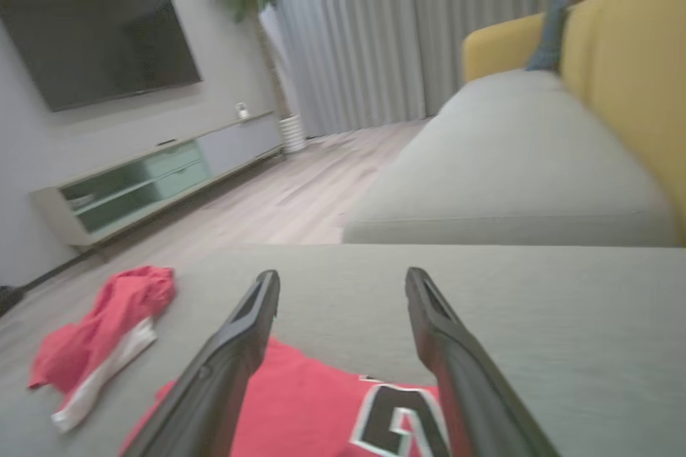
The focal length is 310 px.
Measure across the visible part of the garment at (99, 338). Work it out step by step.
Physical size ≈ 20.3 cm
Endpoints: (56, 387), (163, 268)
Size in the image = sqrt((163 - 56)^2 + (387 - 268)^2) = 160 px
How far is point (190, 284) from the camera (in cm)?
49.5
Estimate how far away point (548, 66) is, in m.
1.798
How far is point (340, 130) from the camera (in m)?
4.024
